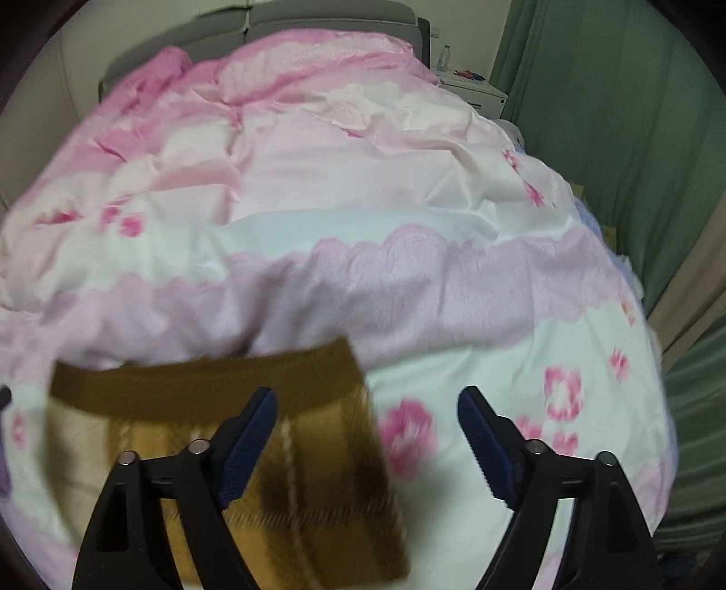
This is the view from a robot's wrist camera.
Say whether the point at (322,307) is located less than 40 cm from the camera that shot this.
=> Yes.
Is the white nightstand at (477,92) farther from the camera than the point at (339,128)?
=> Yes.
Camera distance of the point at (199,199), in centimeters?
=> Maybe 25.3 cm.
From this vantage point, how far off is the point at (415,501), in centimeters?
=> About 20.1 cm.
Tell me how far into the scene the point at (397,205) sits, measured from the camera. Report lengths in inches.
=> Depth: 10.1 in.
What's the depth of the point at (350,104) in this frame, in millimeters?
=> It's roughly 327 mm from the lens.
